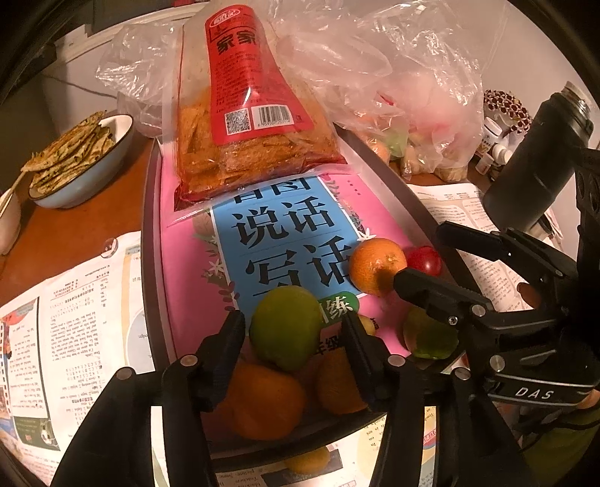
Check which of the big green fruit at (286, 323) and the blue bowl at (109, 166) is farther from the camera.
the blue bowl

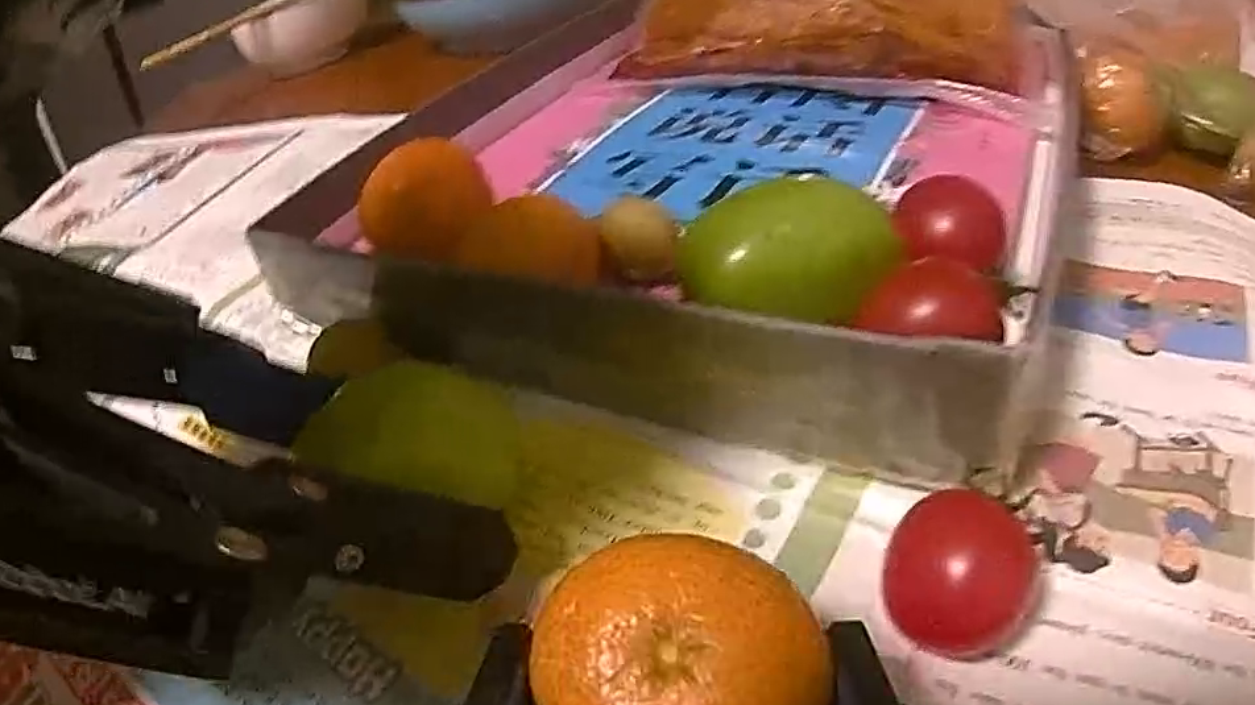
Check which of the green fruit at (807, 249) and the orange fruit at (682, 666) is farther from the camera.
the green fruit

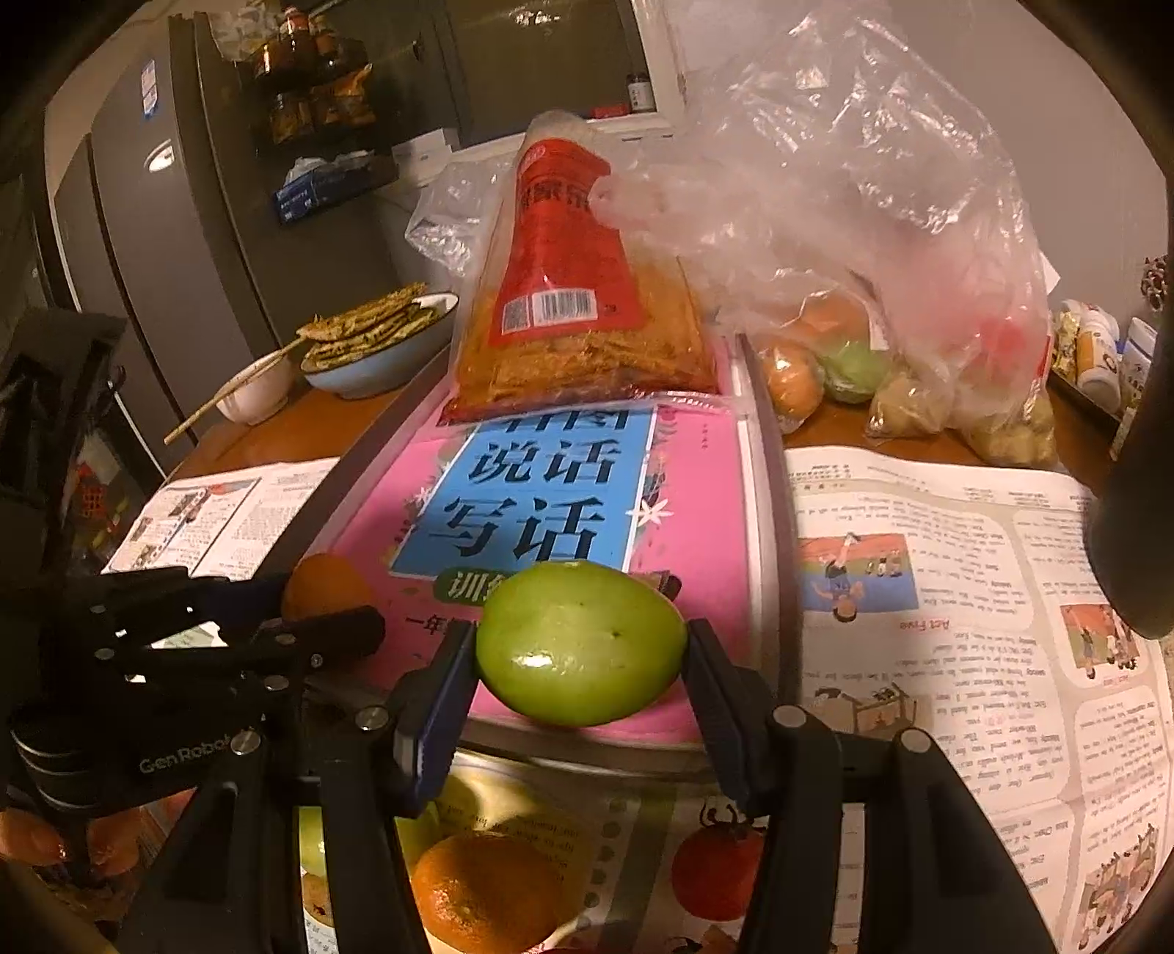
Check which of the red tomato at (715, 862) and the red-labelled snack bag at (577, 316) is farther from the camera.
the red-labelled snack bag

